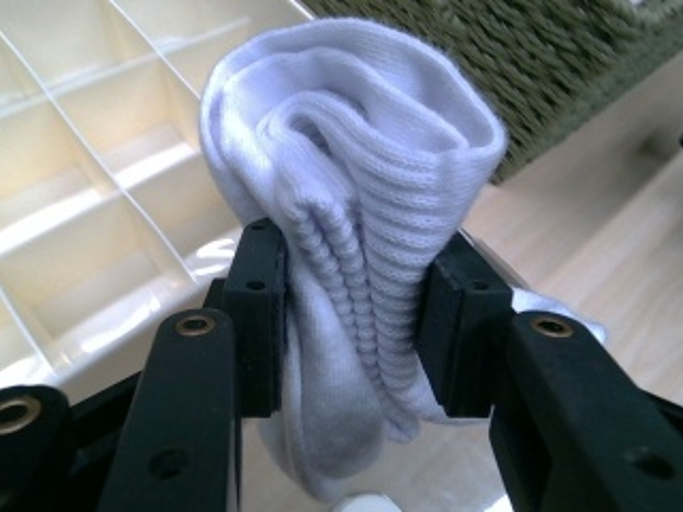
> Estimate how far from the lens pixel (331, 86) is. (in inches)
3.9in.
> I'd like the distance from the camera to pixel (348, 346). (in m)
0.102m.
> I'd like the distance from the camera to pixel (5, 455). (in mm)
50mm.
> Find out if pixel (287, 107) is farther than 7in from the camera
No.
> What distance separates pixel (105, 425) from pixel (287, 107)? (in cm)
7.1cm.
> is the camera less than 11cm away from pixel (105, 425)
Yes.
